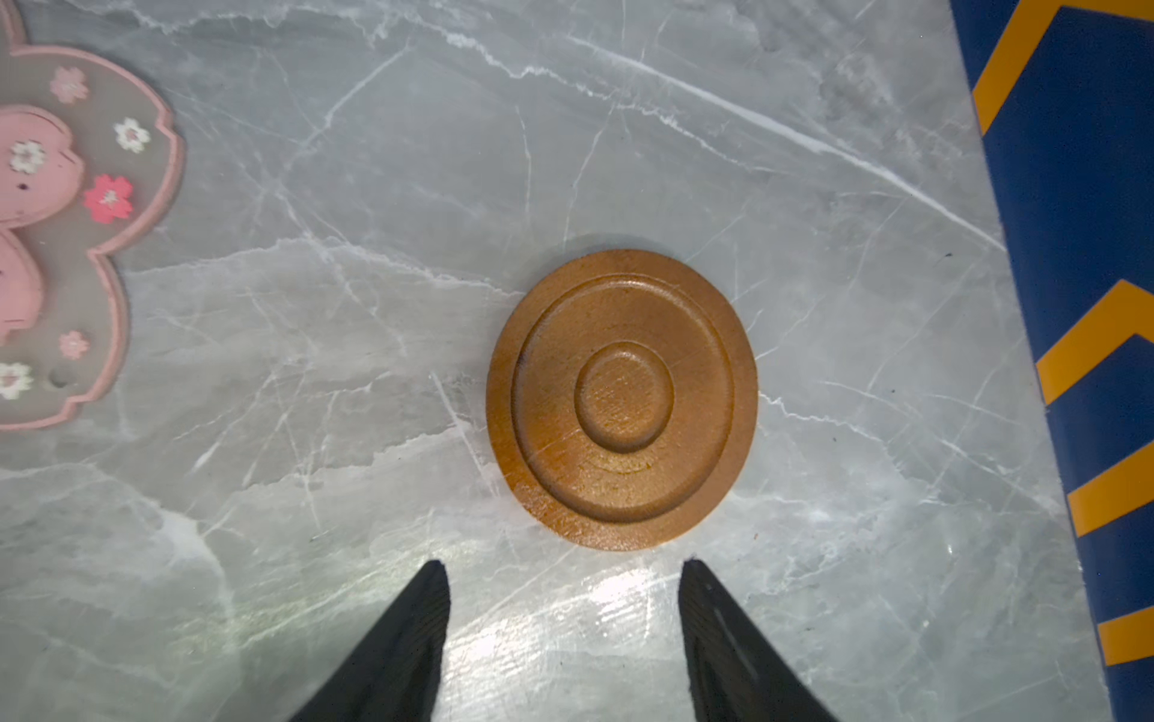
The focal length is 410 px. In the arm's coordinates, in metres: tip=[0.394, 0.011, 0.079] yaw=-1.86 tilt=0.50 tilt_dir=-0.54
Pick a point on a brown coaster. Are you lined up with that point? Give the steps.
Brown coaster: pixel (622, 372)
Where the gripper would land: (537, 497)
Gap right in the picture ≈ 0.034 m
Gap up in the picture ≈ 0.044 m
Picture right, in the arm's axes = (cos(yaw), sin(yaw)) = (cos(-1.86), sin(-1.86)) = (-0.285, -0.958)
Picture up, in the arm's axes = (-sin(yaw), cos(yaw)) = (0.958, -0.285)
Move = gap right * picture right + gap up * picture up = 0.034 * (-0.285, -0.958) + 0.044 * (0.958, -0.285) = (0.032, -0.045) m
Goal = tip + move = (0.394, 0.011) + (0.032, -0.045) = (0.426, -0.034) m
Distance to move = sqrt(0.032^2 + (-0.045)^2) = 0.055 m
Lined up (within 0.02 m)? 0.055 >= 0.02, so no
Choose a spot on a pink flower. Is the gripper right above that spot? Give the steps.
Pink flower: pixel (106, 199)
Where the gripper would land: (537, 497)
Gap right in the picture ≈ -0.146 m
Gap up in the picture ≈ 0.098 m
Picture right, in the arm's axes = (cos(yaw), sin(yaw)) = (cos(-1.86), sin(-1.86)) = (-0.285, -0.958)
Picture up, in the arm's axes = (-sin(yaw), cos(yaw)) = (0.958, -0.285)
Move = gap right * picture right + gap up * picture up = -0.146 * (-0.285, -0.958) + 0.098 * (0.958, -0.285) = (0.135, 0.112) m
Goal = tip + move = (0.394, 0.011) + (0.135, 0.112) = (0.529, 0.123) m
Distance to move = sqrt(0.135^2 + 0.112^2) = 0.175 m
Lined up (within 0.02 m)? 0.175 >= 0.02, so no
